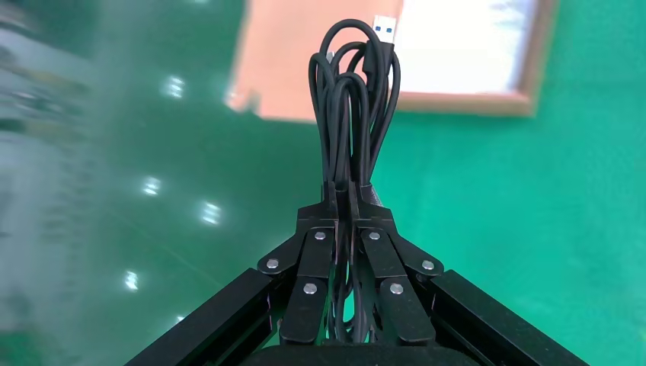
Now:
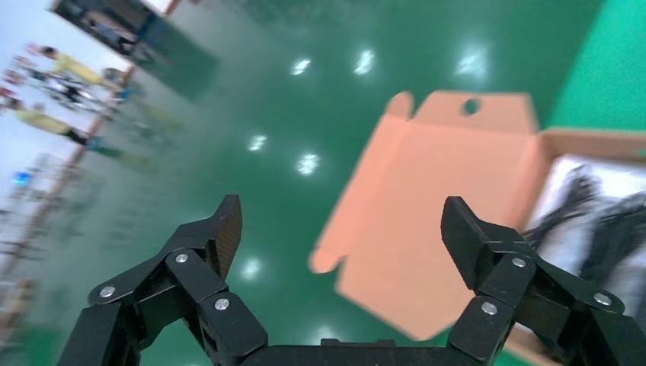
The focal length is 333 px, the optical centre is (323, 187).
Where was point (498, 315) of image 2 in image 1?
on the gripper
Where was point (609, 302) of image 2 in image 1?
on the gripper
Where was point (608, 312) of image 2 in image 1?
on the gripper
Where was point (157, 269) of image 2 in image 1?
on the gripper
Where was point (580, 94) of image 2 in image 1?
out of view
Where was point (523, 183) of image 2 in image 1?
out of view
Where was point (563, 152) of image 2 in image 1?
out of view
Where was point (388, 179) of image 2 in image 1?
[277, 19]
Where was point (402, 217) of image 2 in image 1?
[295, 48]
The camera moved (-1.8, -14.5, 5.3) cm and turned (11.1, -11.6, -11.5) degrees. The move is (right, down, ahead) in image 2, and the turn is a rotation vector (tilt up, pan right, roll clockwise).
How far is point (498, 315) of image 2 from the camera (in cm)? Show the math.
Same point in image 1: it moves with the camera, so can't triangulate
Depth ~ 8.4 cm
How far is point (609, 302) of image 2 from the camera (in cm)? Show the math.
Same point in image 1: it moves with the camera, so can't triangulate
Depth ~ 9.2 cm
